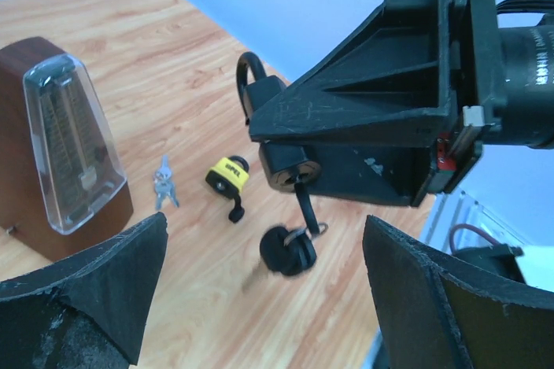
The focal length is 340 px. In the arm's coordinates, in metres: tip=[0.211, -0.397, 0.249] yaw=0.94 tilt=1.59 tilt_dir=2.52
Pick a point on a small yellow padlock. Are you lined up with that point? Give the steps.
Small yellow padlock: at (228, 175)
Going straight down, the gripper lands at: (183, 353)
Error right in the image ≈ 0.019 m
Error up in the image ≈ 0.198 m
Image right, in the arm's axes = (cos(yaw), sin(yaw)) = (cos(0.94), sin(0.94)) = (0.590, 0.808)
Image up, in the arm's axes = (-sin(yaw), cos(yaw)) = (-0.808, 0.590)
Move = error right × image right + error up × image up = 0.019 × (0.590, 0.808) + 0.198 × (-0.808, 0.590) = (-0.149, 0.132) m
Target = tip + move = (0.211, -0.397) + (-0.149, 0.132) = (0.062, -0.265) m
Length of the move = √((-0.149)² + 0.132²) = 0.199 m
Lined up (within 0.02 m)? 0.199 ≥ 0.02, so no
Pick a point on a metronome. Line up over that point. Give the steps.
Metronome: at (54, 179)
Going straight down, the gripper lands at: (183, 353)
Error right in the image ≈ -0.127 m
Error up in the image ≈ 0.079 m
Image right, in the arm's axes = (cos(yaw), sin(yaw)) = (cos(0.94), sin(0.94)) = (0.590, 0.808)
Image up, in the arm's axes = (-sin(yaw), cos(yaw)) = (-0.808, 0.590)
Move = error right × image right + error up × image up = -0.127 × (0.590, 0.808) + 0.079 × (-0.808, 0.590) = (-0.139, -0.056) m
Target = tip + move = (0.211, -0.397) + (-0.139, -0.056) = (0.072, -0.453) m
Length of the move = √((-0.139)² + (-0.056)²) = 0.150 m
Lined up before moving (within 0.02 m)? 0.150 ≥ 0.02, so no
